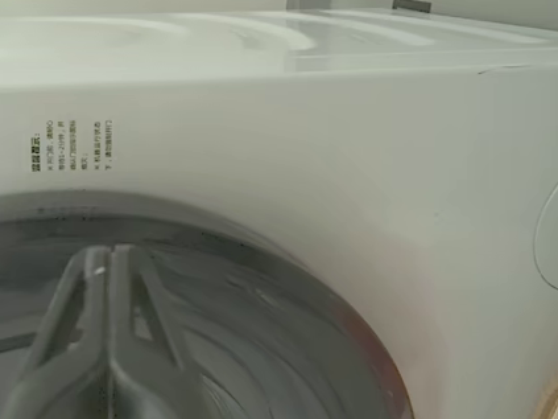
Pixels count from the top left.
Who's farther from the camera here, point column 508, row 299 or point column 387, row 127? Point column 508, row 299
